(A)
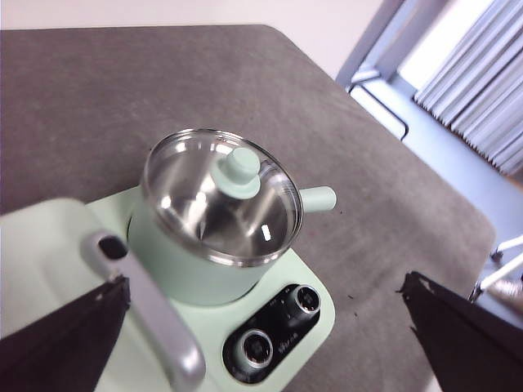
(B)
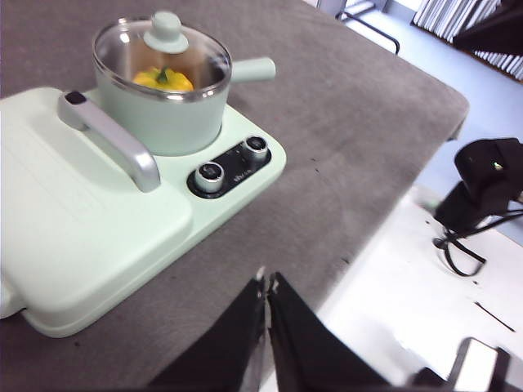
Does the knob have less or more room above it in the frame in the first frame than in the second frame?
More.
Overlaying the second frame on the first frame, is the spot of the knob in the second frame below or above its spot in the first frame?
Above.
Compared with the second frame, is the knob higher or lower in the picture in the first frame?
Lower.
